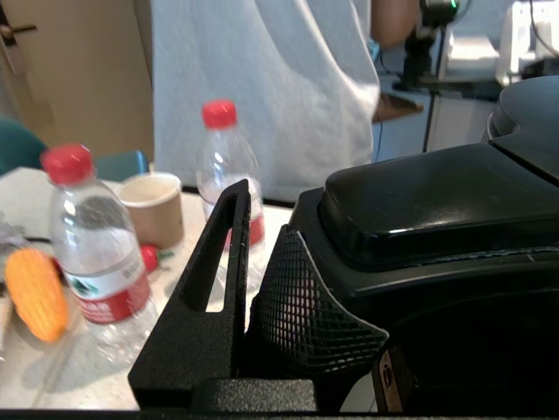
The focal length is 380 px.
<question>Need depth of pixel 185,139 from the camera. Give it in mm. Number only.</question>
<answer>635</answer>
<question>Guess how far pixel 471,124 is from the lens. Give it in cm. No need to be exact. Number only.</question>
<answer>152</answer>
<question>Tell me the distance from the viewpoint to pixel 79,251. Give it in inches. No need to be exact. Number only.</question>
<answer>11</answer>
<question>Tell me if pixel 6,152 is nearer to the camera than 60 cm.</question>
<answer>No.</answer>
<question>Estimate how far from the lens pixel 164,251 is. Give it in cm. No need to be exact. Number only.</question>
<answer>49</answer>
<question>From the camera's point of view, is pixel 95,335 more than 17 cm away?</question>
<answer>Yes.</answer>
